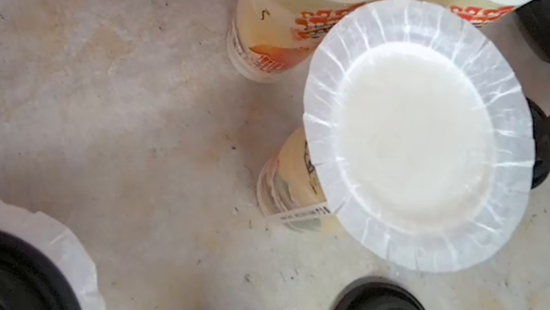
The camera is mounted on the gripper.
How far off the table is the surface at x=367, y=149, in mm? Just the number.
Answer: 167
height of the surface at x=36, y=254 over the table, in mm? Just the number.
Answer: 176
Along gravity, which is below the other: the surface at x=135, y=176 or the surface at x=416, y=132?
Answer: surface at x=135, y=176
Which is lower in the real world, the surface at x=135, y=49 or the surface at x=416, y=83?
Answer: surface at x=135, y=49
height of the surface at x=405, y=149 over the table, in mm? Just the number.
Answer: 166
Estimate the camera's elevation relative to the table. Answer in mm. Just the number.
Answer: 362
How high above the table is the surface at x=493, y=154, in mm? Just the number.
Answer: 170
